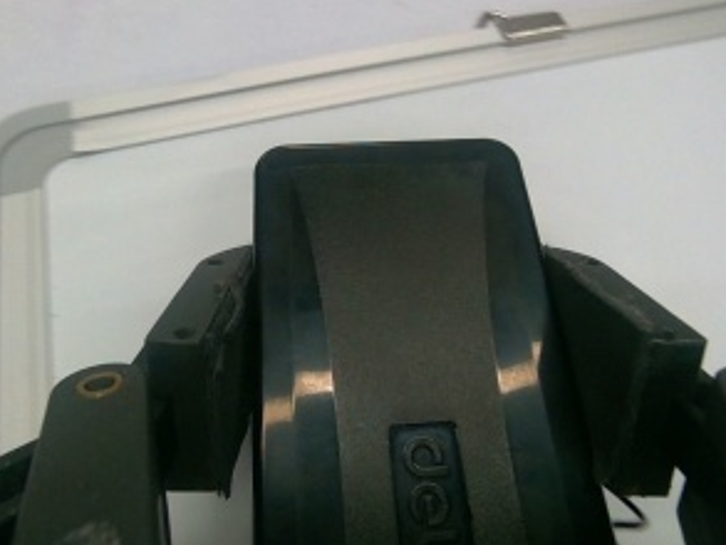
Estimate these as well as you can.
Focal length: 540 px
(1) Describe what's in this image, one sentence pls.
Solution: A black gripper's two jaws are around a dark, rounded-corner object with raised lettering, above a framed white board with a small metal piece on its top edge.
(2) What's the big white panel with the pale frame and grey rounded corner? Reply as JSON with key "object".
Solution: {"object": "whiteboard"}
(3) The black eraser at (397, 355) is how far from the camera in centimetres?
Solution: 7.7 centimetres.
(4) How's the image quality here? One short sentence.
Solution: It's a bit soft and grainy, but the main shapes are clear.
